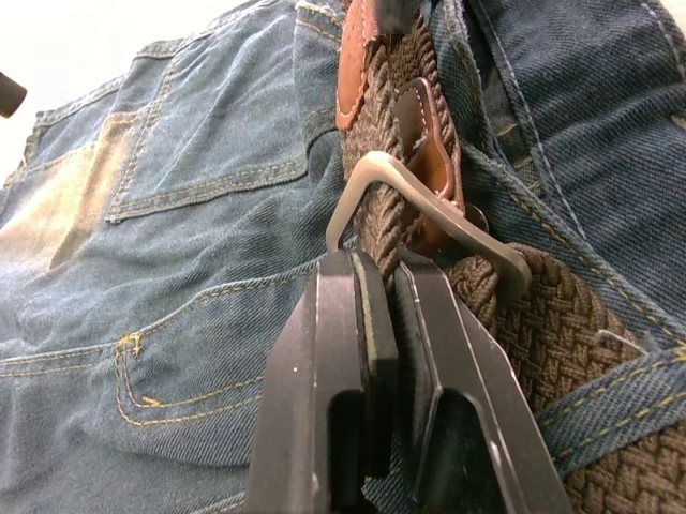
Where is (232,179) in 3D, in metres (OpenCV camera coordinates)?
(-0.054, -0.038, 0.213)

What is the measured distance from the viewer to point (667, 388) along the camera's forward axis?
0.235ft

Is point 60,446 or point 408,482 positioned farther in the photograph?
point 60,446

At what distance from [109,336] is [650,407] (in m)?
0.207

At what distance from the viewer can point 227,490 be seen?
5.45 inches

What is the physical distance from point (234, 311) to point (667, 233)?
13.6cm

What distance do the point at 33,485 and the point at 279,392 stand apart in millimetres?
204

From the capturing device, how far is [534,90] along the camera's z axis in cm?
12.5

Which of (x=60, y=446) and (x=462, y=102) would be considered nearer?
(x=462, y=102)

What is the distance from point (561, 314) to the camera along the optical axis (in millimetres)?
84

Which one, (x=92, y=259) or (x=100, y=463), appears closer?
(x=100, y=463)

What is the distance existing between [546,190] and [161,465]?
16.2 centimetres

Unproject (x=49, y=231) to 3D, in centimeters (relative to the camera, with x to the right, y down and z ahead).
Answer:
(-21.6, -1.7, 31.3)

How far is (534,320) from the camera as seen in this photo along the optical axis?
0.282ft

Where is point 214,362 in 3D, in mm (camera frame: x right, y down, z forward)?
(-46, 40, 157)

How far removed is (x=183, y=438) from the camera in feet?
0.498

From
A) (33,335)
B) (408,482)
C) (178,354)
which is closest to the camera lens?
(408,482)

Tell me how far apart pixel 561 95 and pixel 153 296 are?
0.180m

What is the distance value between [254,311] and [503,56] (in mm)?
121

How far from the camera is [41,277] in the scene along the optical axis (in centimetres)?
27.4

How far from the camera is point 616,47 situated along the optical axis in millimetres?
119

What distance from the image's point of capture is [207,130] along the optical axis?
0.247 meters

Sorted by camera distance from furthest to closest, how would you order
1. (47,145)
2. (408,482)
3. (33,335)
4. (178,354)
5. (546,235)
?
(47,145)
(33,335)
(178,354)
(546,235)
(408,482)
